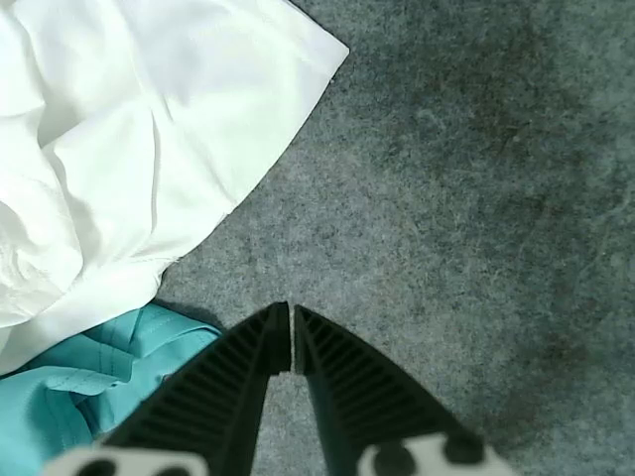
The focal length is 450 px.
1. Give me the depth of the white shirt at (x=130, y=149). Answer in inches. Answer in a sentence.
The white shirt at (x=130, y=149) sits 8.4 inches from the camera.
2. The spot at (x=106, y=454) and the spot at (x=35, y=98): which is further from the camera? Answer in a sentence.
Between the spot at (x=106, y=454) and the spot at (x=35, y=98), the object deeper in the scene is the spot at (x=35, y=98).
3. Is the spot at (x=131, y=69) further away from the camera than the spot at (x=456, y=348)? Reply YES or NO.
NO.
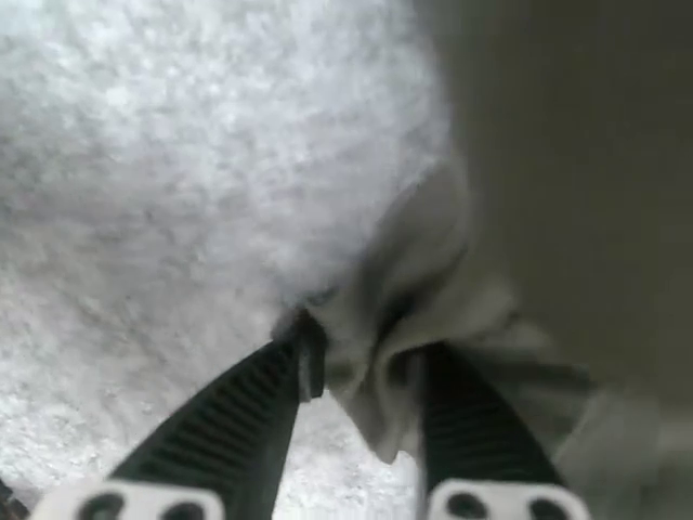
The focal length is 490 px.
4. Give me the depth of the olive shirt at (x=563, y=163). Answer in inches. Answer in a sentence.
The olive shirt at (x=563, y=163) sits 4.0 inches from the camera.
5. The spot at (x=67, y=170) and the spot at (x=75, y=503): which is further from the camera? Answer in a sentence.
Between the spot at (x=67, y=170) and the spot at (x=75, y=503), the object deeper in the scene is the spot at (x=67, y=170).
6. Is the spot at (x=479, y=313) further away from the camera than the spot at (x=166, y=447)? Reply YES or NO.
YES.
